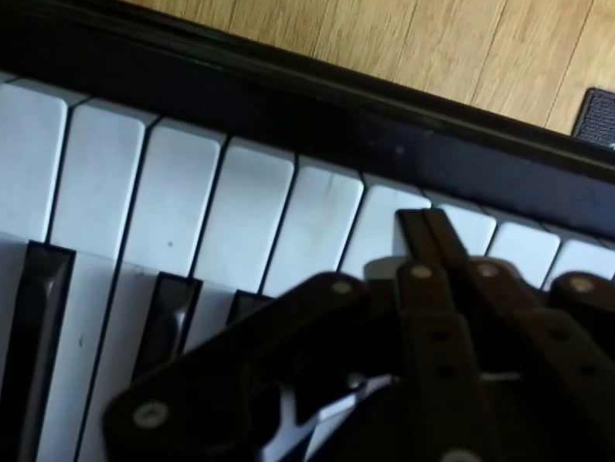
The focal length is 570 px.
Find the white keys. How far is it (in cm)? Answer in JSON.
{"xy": [243, 214], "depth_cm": 18.5}
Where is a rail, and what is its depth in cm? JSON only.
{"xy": [310, 114], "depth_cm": 19.2}
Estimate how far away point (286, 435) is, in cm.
10.6
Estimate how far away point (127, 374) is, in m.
0.200
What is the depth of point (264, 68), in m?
0.198
